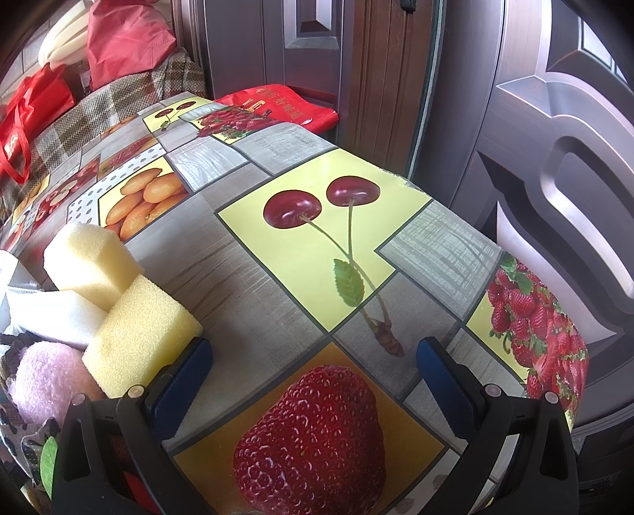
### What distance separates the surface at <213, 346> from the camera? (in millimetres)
112 millimetres.

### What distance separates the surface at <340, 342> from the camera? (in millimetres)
112 millimetres.

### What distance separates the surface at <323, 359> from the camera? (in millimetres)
108 millimetres.

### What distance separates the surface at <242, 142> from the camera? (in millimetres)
221 millimetres.

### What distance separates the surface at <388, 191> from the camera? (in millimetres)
170 millimetres.

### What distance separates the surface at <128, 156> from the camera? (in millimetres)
246 millimetres.

